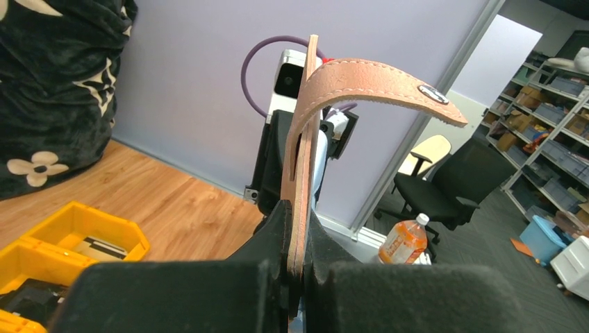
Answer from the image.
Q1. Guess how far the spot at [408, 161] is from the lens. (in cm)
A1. 268.5 centimeters

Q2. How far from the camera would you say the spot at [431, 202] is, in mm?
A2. 2343 millimeters

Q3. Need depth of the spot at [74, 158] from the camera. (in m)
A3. 0.718 meters

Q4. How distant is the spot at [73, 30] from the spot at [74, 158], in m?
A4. 0.290 meters

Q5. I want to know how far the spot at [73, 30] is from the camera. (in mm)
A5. 625 millimeters

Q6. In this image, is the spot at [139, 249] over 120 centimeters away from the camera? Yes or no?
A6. No

